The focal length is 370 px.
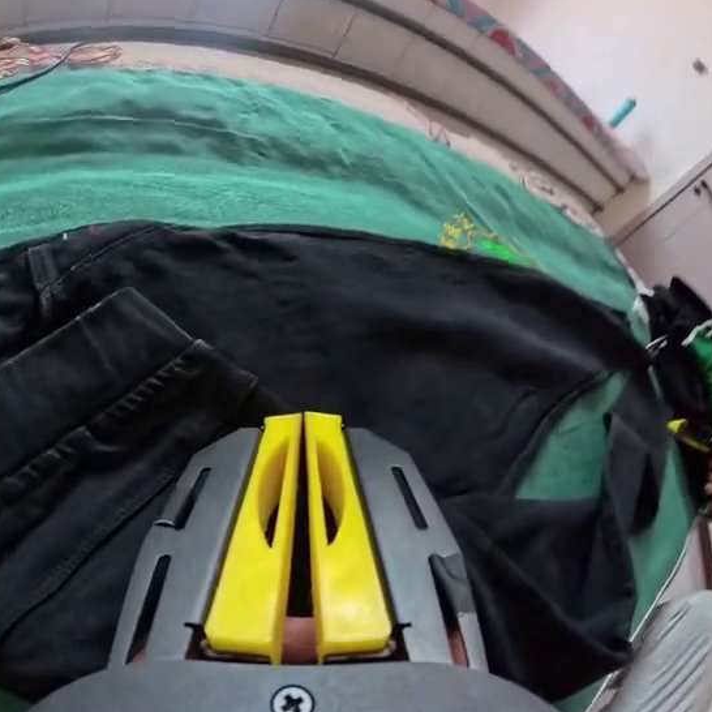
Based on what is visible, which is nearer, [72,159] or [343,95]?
[72,159]

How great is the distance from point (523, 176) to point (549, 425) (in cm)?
91.8

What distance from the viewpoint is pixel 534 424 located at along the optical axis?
0.39m

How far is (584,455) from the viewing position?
0.44m

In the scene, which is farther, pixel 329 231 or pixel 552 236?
pixel 552 236

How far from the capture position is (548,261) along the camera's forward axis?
0.70 m

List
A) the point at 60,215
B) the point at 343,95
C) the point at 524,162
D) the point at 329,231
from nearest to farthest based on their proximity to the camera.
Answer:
the point at 60,215, the point at 329,231, the point at 343,95, the point at 524,162

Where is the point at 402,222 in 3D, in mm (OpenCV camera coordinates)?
(63, -177, 478)

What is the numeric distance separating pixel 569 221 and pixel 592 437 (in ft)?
2.56

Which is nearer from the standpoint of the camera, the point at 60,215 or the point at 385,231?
the point at 60,215

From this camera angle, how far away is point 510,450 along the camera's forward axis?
34.1 centimetres

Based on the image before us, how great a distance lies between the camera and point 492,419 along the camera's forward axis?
34.4 centimetres

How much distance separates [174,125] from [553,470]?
0.61 m

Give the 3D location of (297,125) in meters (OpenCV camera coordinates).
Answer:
(-0.072, -0.337, 0.483)

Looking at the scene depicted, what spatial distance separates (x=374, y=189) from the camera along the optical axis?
50.3cm

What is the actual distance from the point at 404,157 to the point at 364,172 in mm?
122

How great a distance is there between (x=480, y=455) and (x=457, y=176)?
547 mm

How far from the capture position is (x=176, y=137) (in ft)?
1.21

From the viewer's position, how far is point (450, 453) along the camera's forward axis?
0.957 ft

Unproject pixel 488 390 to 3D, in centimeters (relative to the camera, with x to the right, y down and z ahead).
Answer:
(13.4, 3.1, 36.2)

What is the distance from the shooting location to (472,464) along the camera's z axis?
11.76 inches

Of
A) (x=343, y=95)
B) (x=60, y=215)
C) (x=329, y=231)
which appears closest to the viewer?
(x=60, y=215)

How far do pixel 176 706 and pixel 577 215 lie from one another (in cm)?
150.7
